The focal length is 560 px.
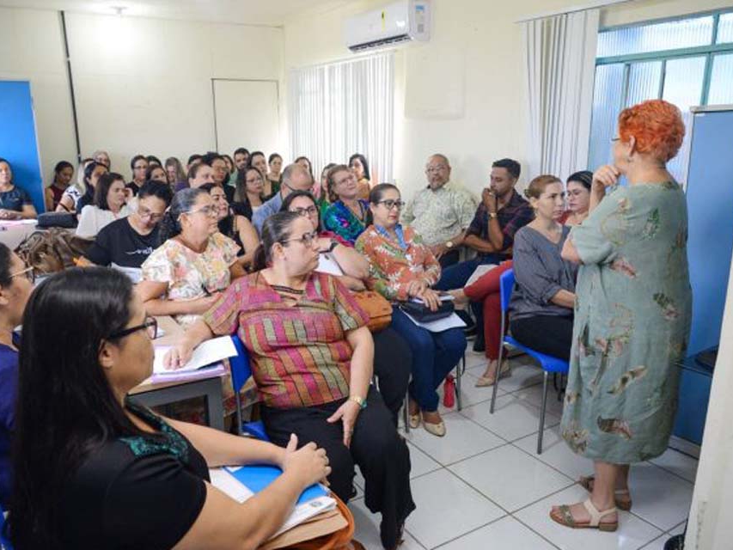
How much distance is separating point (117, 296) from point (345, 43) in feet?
20.5

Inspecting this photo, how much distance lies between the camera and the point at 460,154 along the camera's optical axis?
5.38 meters

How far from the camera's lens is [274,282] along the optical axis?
220cm

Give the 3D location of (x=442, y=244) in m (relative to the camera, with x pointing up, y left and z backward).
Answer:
(0.26, -0.64, -4.75)

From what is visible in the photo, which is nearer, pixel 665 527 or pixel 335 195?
pixel 665 527

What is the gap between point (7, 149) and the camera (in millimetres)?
6305

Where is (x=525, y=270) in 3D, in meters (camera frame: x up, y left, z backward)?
(0.02, -0.83, -2.95)

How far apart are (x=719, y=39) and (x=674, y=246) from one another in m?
2.27

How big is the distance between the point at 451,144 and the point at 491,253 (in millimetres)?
1563

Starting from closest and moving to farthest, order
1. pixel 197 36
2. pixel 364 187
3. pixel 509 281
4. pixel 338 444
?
pixel 338 444 < pixel 509 281 < pixel 364 187 < pixel 197 36

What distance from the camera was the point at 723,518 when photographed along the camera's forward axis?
5.04 feet

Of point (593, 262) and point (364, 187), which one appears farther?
point (364, 187)

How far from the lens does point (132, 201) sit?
4.35 m

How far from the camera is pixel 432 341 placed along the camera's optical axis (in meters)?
2.93

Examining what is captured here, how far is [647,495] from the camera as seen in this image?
2430 mm

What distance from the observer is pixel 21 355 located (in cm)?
102

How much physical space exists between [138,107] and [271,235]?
6264 mm

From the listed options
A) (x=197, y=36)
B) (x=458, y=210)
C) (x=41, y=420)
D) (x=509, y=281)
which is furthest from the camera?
(x=197, y=36)

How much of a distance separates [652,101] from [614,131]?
7.76 ft

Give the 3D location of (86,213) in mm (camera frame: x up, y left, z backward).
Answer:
(470, 2143, -4254)

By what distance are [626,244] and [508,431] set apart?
1.43 m

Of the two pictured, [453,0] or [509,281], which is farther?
[453,0]

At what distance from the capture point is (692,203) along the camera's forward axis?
2.53m
